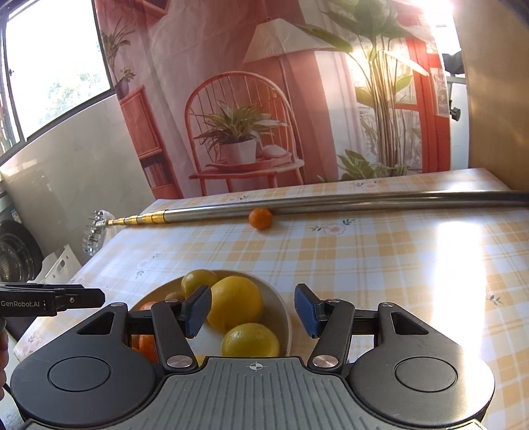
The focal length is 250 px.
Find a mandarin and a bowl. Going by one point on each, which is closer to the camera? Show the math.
Mandarin: at (260, 218), depth: about 39.4 cm
Bowl: at (284, 314), depth: about 21.2 cm
Comparison: 21.2 < 39.4
Answer: bowl
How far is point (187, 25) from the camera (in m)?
0.619
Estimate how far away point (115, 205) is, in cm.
128.6
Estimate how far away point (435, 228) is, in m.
0.282
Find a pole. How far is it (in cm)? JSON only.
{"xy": [364, 198], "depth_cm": 35.8}
